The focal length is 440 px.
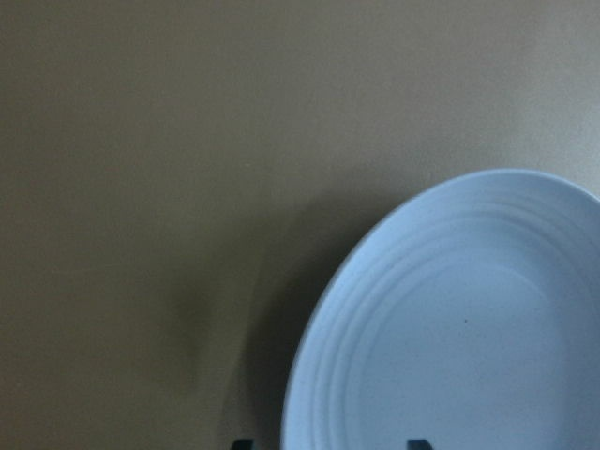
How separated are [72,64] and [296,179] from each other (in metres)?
0.099

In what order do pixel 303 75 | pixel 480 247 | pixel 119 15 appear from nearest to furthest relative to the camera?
pixel 119 15, pixel 303 75, pixel 480 247

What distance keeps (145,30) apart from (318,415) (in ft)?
0.573

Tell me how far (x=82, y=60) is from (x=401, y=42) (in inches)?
5.62

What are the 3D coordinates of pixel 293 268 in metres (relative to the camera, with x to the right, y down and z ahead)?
(-0.003, 0.018, 0.194)

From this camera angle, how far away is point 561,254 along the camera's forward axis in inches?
8.93

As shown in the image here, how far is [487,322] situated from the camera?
0.223 m

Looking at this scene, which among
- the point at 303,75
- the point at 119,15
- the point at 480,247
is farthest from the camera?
the point at 480,247

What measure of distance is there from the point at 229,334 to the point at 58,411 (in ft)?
0.227

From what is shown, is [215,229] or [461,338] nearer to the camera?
[215,229]

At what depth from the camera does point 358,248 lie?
183mm

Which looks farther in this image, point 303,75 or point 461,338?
point 461,338

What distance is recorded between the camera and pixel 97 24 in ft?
0.553

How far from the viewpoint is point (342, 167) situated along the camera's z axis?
0.202m

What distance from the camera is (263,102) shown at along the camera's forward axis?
19.0 centimetres

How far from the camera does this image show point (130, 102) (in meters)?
0.173

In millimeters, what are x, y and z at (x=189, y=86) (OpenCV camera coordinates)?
(-46, -58, 180)

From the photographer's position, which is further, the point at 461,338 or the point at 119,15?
the point at 461,338

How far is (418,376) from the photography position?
0.210m

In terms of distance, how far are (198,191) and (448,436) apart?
0.169 metres

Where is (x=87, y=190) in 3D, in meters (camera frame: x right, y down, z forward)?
(-0.082, -0.014, 0.168)

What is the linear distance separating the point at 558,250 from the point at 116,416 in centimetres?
22.2

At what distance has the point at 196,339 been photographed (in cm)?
18.1
